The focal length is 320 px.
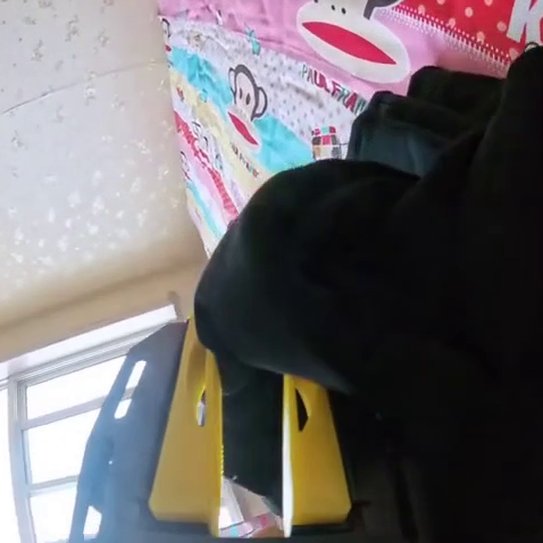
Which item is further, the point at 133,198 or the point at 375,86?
the point at 133,198

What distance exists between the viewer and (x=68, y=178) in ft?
4.744

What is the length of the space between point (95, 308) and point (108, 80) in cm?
146.0

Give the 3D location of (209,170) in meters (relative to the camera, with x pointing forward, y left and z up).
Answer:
(1.163, 0.227, 0.382)

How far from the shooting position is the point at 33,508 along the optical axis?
121.7 centimetres

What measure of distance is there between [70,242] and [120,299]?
0.537 metres

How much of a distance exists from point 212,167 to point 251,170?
1.415 feet

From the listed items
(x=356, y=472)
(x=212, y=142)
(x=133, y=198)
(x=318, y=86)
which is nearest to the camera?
(x=356, y=472)

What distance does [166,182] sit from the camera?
5.706ft

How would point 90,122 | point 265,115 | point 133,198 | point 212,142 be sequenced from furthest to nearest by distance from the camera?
1. point 133,198
2. point 90,122
3. point 212,142
4. point 265,115

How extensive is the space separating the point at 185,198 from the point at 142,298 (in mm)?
743

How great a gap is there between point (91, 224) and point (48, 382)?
3.970 ft

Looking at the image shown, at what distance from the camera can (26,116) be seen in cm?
112.7

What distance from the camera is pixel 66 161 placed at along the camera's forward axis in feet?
4.531

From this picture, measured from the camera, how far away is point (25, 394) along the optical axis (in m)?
1.750

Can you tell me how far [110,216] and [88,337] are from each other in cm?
85.4

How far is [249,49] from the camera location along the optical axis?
532 millimetres

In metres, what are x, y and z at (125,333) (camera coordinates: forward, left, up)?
(2.039, 1.023, -0.410)

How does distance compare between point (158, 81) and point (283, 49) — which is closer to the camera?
point (283, 49)

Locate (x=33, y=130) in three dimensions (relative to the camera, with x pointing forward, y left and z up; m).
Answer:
(1.187, 1.095, 0.723)

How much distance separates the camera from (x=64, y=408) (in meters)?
1.707

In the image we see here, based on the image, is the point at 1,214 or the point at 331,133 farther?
the point at 1,214

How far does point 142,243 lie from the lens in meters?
1.963
